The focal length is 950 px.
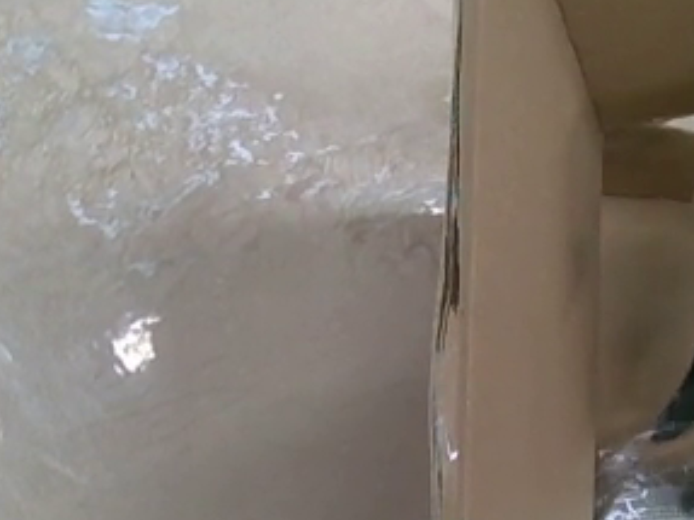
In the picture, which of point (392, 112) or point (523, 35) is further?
point (392, 112)

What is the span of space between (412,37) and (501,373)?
26.8 centimetres

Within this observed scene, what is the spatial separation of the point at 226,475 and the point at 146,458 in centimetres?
2.9

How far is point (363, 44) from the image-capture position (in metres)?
0.413

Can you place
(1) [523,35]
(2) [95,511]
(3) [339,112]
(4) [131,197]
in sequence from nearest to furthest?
1. (1) [523,35]
2. (2) [95,511]
3. (4) [131,197]
4. (3) [339,112]

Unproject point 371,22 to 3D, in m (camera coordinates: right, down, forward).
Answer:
(0.012, -0.098, 0.416)

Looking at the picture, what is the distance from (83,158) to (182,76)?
50 millimetres

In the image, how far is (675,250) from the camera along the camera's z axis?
420mm

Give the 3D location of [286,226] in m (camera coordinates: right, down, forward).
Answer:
(-0.023, -0.013, 0.387)

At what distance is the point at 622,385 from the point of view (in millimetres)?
400

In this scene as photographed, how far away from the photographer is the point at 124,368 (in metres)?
0.360

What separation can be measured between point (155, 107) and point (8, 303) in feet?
0.300

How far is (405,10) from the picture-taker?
421 millimetres

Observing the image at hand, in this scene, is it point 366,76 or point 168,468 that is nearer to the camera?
point 168,468

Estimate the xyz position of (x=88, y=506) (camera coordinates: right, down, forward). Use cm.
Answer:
(-9.2, 8.9, 34.6)

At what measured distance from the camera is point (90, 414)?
35.4cm

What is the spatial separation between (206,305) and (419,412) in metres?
0.094

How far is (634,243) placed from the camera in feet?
1.373

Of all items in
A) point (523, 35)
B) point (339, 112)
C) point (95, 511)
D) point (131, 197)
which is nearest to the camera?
point (523, 35)

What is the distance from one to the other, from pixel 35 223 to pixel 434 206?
6.04 inches

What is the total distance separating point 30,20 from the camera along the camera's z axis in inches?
14.90

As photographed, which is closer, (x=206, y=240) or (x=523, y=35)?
(x=523, y=35)

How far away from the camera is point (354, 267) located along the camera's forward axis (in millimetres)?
391
